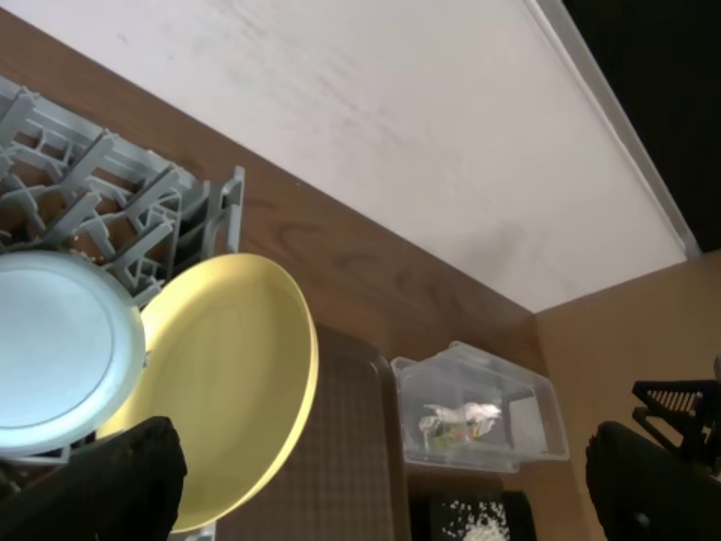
<question>Along the viewing direction, how far away is the spot at (x=485, y=83)? Reply in plain English.</question>
<answer>Along the camera's viewing axis, the spot at (x=485, y=83) is 56.3 cm out.</answer>
<question>Give the depth of the spot at (x=657, y=62) relative to the camera. Reply in plain English.</question>
<answer>The estimated depth of the spot at (x=657, y=62) from the camera is 60.3 cm.</answer>
<question>Depth estimate for the spot at (x=14, y=125), please. Reply in plain English.</question>
<answer>The distance between the lens and the spot at (x=14, y=125) is 36.5 cm.</answer>
<question>The spot at (x=196, y=123) is how far from the camera? Reply in plain English.</question>
<answer>The range from the camera to the spot at (x=196, y=123) is 57.5 cm.</answer>
<question>Is the spot at (x=699, y=202) nearer than 70 cm to the camera or not?</question>
<answer>no</answer>
